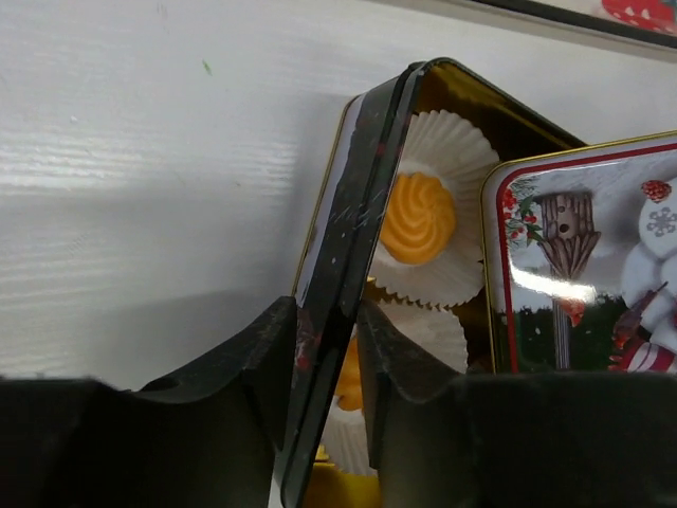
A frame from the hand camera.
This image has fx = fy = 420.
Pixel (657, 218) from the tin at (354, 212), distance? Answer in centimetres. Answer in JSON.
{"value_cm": 12}
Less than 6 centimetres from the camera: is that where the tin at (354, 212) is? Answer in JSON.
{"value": false}
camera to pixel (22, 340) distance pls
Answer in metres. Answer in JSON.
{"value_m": 0.14}
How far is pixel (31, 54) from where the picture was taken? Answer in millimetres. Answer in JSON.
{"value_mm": 133}
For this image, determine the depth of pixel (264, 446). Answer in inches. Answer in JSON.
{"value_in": 4}
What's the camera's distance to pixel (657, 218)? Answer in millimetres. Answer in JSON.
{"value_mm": 154}
